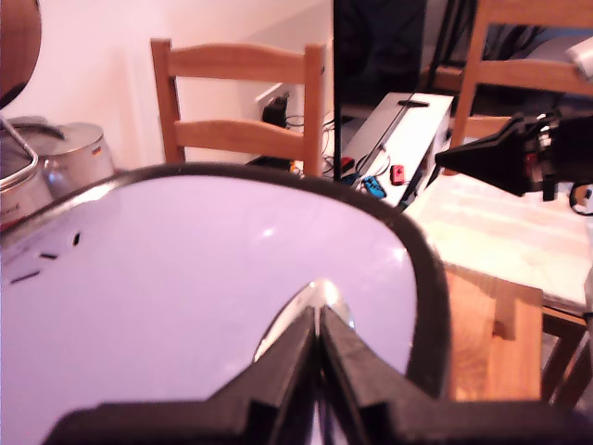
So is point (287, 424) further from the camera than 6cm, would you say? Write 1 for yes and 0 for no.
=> 1
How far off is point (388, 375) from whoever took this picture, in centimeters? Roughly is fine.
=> 9
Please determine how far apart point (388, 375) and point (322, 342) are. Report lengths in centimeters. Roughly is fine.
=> 3
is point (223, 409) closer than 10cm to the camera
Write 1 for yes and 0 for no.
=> 1
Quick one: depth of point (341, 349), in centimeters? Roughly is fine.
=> 10
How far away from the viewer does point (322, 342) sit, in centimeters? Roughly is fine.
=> 11
